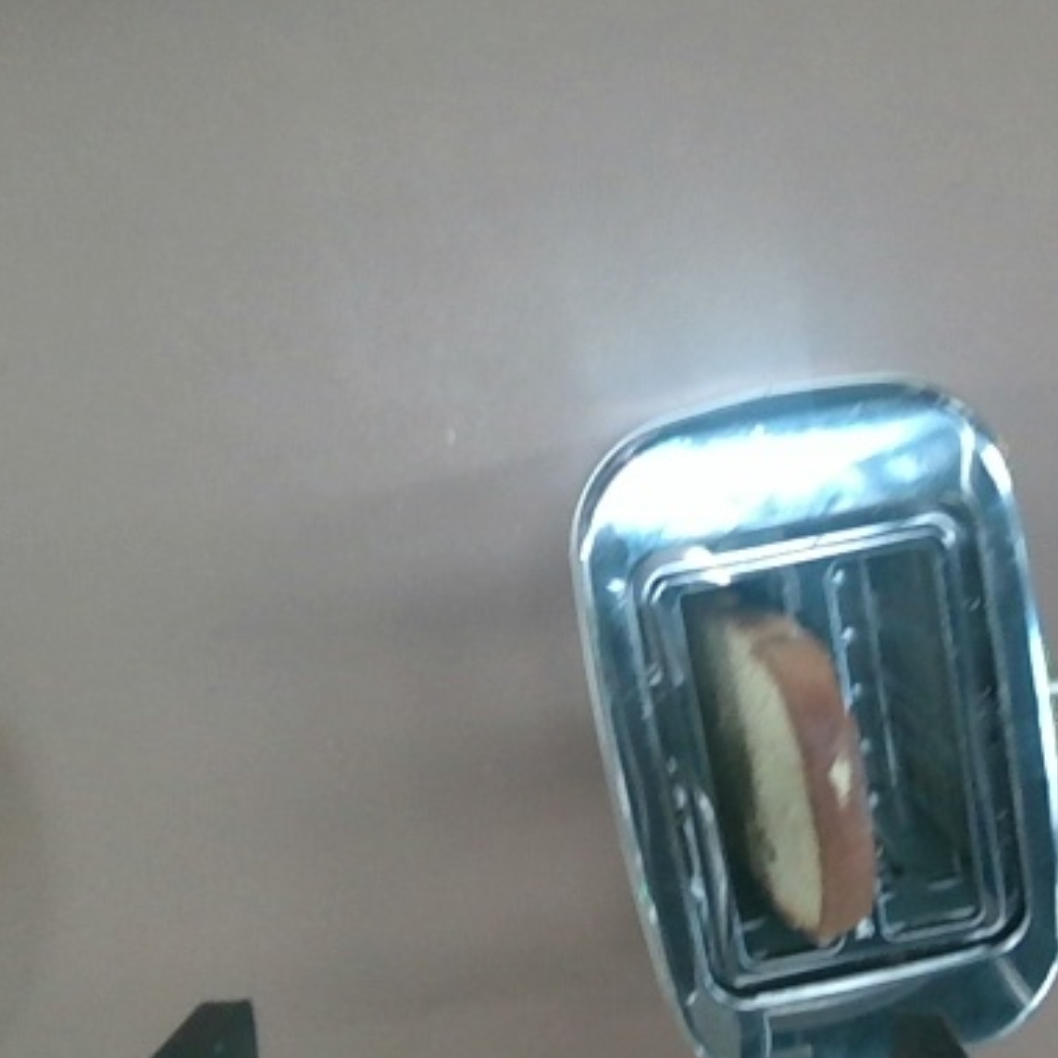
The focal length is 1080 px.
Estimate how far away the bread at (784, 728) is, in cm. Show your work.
Actual size ~ 10.8 cm
Endpoints: (767, 613), (818, 942)
Size in pixels = sqrt((818 - 767)**2 + (942 - 613)**2) = 333 px
Distance = focal length * actual size / size in pixels = 1080 * 10.8 / 333 = 35.0 cm
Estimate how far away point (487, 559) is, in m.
0.54
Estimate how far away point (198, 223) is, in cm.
50.3
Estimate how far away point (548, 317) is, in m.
0.52
